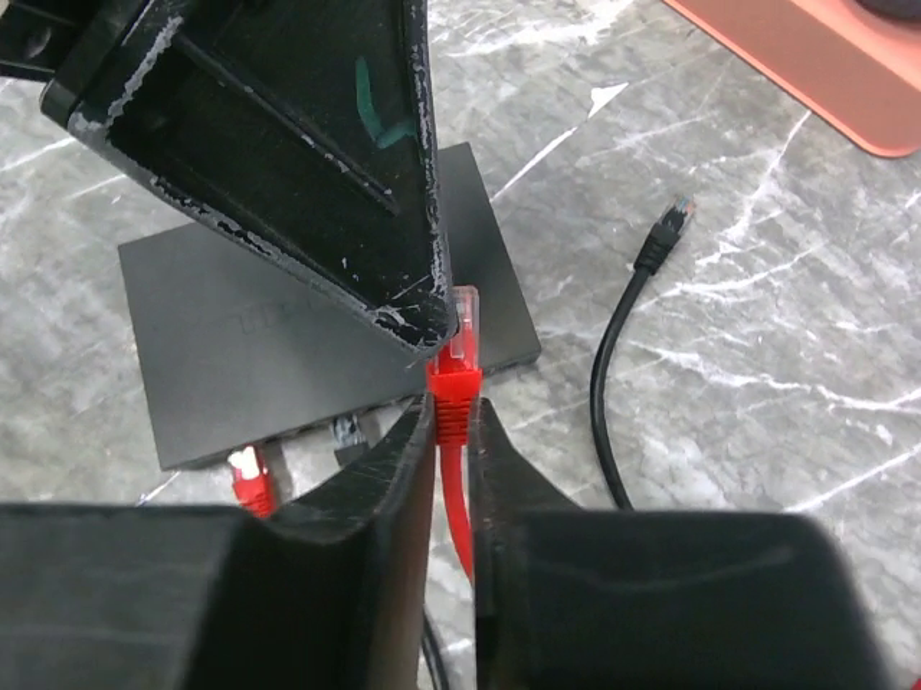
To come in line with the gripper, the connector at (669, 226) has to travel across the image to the left.
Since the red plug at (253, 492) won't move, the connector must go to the left in the image to meet it.
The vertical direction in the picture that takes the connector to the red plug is down.
